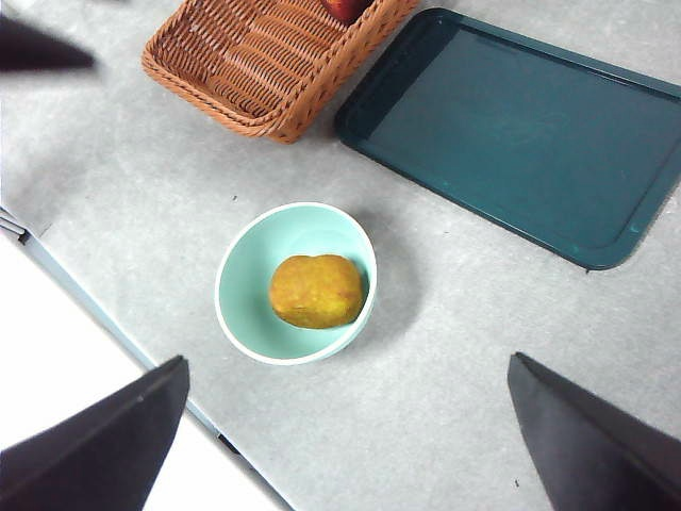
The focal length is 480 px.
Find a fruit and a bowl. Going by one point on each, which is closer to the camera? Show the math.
Fruit: at (315, 292), depth ≈ 34.0 cm
Bowl: at (301, 228), depth ≈ 39.0 cm
Comparison: 34.0 < 39.0
Closer to the camera: fruit
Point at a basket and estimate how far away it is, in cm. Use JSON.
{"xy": [261, 64], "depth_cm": 49.0}
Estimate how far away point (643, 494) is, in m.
0.074
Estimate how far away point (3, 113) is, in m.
0.589
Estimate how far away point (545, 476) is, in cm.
10.4
